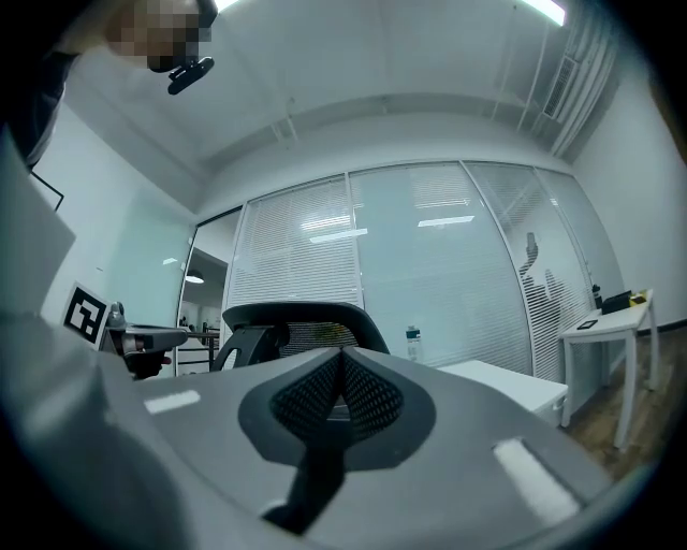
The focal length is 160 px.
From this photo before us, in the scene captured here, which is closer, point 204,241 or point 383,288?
point 383,288

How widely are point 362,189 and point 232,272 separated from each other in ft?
4.33

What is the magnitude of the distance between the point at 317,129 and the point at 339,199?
1367mm

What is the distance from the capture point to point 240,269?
49.88 inches

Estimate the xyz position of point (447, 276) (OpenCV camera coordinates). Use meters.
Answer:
(0.628, 0.032, 0.890)

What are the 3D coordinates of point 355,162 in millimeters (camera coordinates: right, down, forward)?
(112, -1005, 1336)

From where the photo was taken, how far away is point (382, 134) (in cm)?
140.8

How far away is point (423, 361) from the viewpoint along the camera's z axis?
773 millimetres

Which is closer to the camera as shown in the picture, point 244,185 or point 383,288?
point 383,288

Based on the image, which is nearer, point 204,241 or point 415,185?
point 415,185

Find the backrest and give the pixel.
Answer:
[290,318]

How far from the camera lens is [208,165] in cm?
188.9

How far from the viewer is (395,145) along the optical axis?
4.318 feet

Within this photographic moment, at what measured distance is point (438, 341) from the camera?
2.604 ft

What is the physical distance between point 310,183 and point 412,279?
3.954 feet

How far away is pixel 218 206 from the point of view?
5.328 ft

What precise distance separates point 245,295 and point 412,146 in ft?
6.63

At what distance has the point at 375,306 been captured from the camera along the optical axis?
933 mm
